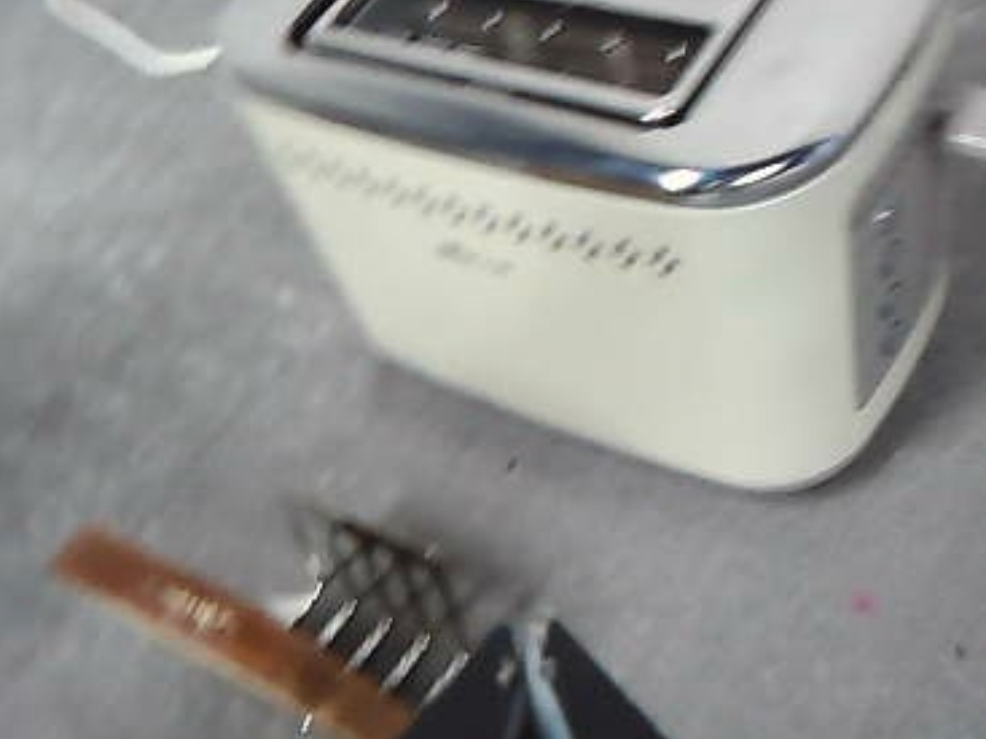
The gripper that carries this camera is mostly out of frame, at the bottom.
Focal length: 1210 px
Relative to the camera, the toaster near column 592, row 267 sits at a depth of 0.395 meters.
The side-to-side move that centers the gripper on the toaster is 0.020 meters to the right.
